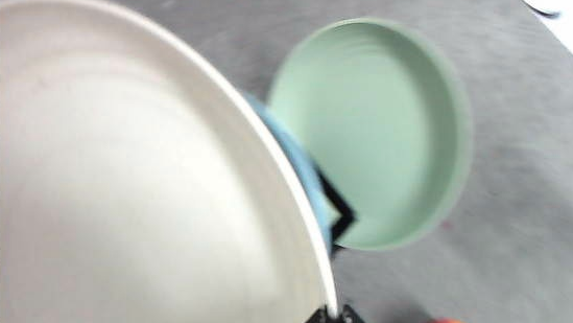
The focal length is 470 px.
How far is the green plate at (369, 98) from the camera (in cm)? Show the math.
Actual size ≈ 19.4 cm
Edge pixels: (330, 26), (431, 227)
Size in the image = sqrt((431 - 330)^2 + (227 - 26)^2) = 225 px
Distance from the camera = focal length * actual size / size in the image = 470 * 19.4 / 225 = 40.5 cm
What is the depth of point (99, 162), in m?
0.157
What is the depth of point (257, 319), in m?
0.157
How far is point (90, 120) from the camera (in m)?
0.153
